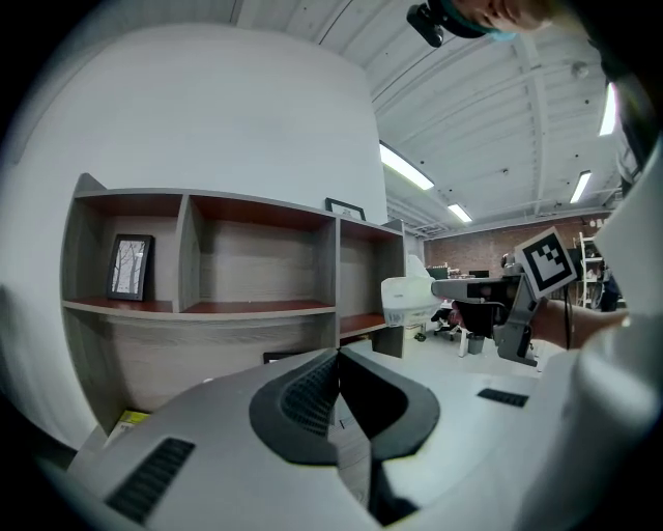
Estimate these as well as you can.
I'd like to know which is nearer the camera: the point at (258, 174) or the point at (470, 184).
The point at (258, 174)
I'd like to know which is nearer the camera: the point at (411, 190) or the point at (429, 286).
The point at (429, 286)
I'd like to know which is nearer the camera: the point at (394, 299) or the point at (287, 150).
The point at (394, 299)
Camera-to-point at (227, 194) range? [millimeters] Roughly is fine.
234 millimeters
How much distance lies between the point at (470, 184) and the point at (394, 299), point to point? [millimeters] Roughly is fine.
3511 millimeters
